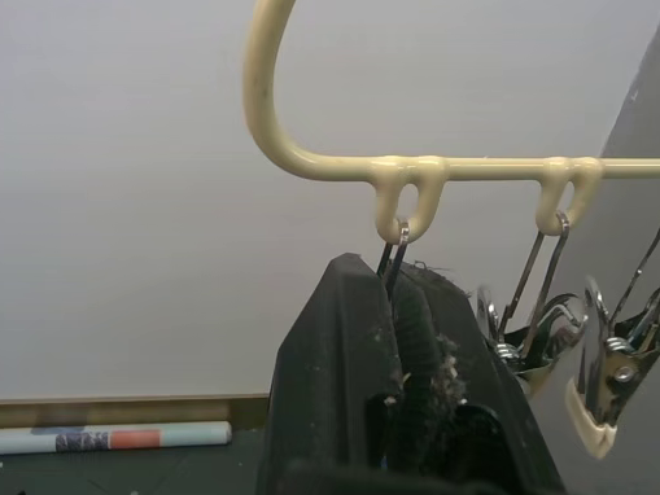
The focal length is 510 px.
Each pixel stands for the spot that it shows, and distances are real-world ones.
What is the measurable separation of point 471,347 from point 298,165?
4.8 centimetres

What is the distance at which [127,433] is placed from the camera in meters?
0.96

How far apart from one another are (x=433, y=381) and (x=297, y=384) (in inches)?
0.70

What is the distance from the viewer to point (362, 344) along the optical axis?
0.222 feet

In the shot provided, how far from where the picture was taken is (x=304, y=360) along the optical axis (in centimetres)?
6.8

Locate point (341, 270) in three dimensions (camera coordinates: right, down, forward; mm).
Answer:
(2, 4, 82)

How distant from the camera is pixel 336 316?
0.07 m

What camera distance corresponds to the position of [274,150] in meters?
0.10

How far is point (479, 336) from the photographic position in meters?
0.07

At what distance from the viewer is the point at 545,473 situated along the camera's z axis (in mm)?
60

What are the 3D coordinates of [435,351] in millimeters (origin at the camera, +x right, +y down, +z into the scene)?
(14, 14, 70)

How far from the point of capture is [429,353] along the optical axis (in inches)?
2.75

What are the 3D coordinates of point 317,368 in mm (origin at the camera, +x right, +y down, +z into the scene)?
(-2, 15, 65)

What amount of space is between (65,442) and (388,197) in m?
1.03

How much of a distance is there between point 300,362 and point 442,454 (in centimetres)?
2.1

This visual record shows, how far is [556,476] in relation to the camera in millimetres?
60

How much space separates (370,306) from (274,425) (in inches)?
0.84
